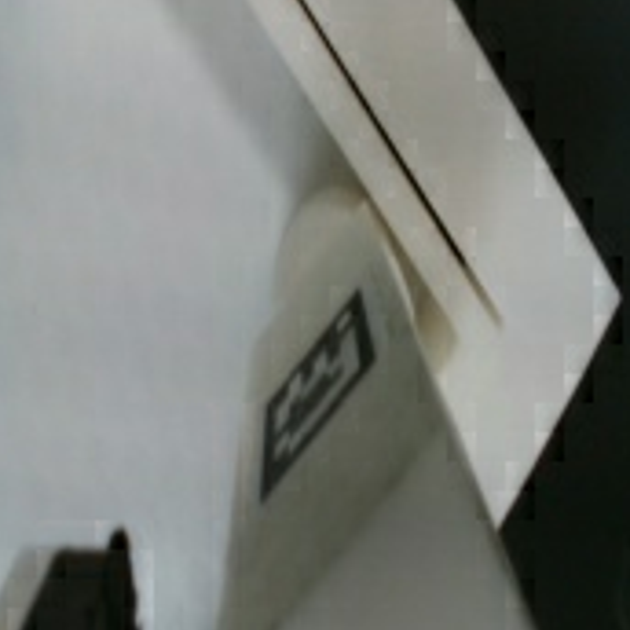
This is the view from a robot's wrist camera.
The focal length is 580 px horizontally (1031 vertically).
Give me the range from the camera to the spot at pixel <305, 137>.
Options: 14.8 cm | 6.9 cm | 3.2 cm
14.8 cm

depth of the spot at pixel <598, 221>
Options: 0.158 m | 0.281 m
0.158 m

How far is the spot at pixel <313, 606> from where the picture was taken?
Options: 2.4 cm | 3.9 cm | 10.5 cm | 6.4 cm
6.4 cm

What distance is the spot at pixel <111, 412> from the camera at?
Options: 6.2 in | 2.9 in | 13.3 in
6.2 in

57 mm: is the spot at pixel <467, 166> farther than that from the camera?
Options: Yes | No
Yes

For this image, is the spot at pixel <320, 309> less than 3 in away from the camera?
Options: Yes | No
No

